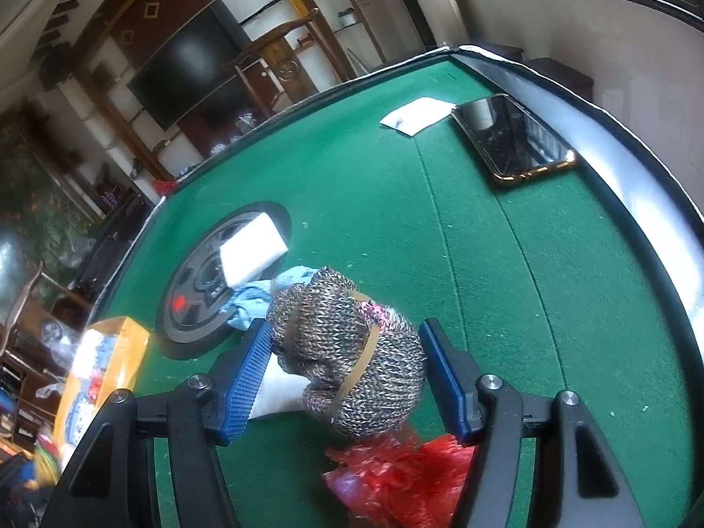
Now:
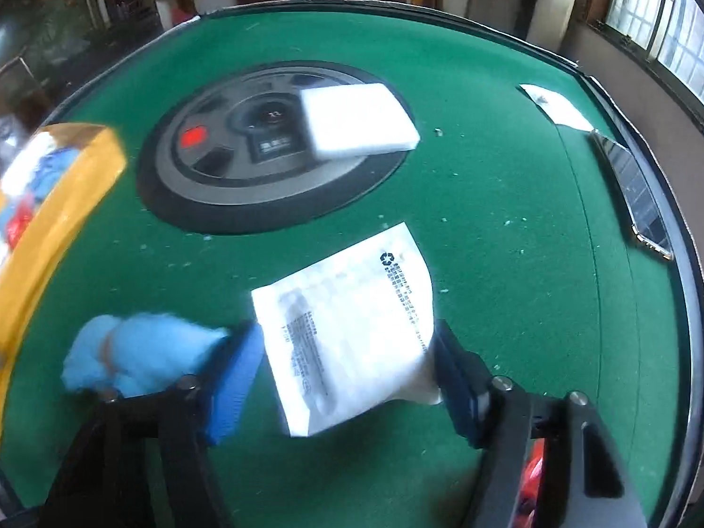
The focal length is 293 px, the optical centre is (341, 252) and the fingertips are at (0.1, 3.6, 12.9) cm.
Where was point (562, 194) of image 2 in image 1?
[411, 203]
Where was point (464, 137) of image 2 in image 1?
[327, 213]
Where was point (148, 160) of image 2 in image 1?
[160, 328]
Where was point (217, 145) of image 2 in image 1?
[191, 304]
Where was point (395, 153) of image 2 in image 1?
[277, 261]
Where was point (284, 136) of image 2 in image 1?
[221, 283]
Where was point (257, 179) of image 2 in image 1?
[213, 315]
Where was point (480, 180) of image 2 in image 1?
[335, 245]
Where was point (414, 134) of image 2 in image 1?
[282, 242]
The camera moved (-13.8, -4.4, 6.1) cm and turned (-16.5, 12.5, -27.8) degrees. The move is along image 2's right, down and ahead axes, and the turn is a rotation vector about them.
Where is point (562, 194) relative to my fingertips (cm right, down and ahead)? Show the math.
In image 1: (411, 203)
Lens distortion: too large to triangulate
Estimated depth ≈ 18.5 cm
Right of the camera ≈ 18.0 cm
Down from the camera ≈ -4.8 cm
Offset = (right, down, depth) − fingertips = (18.0, -4.8, 18.5) − (0.1, 3.6, 12.9) = (17.9, -8.4, 5.6) cm
Between the fingers? no
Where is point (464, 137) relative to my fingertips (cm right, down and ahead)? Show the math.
In image 1: (327, 213)
Lens distortion: too large to triangulate
Estimated depth ≈ 21.3 cm
Right of the camera ≈ 10.2 cm
Down from the camera ≈ -9.6 cm
Offset = (right, down, depth) − fingertips = (10.2, -9.6, 21.3) − (0.1, 3.6, 12.9) = (10.1, -13.2, 8.4) cm
Between the fingers? no
